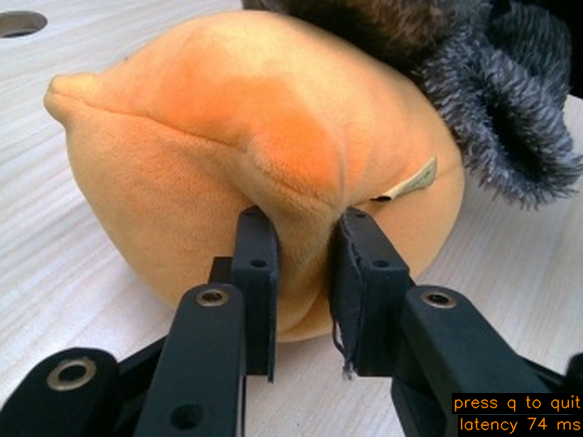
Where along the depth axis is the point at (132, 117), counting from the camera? 10.6 centimeters
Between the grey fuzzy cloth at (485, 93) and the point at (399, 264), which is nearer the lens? the point at (399, 264)
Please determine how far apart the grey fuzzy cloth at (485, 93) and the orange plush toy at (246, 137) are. 9.8 centimeters
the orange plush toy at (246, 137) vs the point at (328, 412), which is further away the point at (328, 412)
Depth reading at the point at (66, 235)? 18.3 centimeters
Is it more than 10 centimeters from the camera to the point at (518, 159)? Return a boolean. true
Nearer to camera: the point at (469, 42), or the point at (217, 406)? the point at (217, 406)
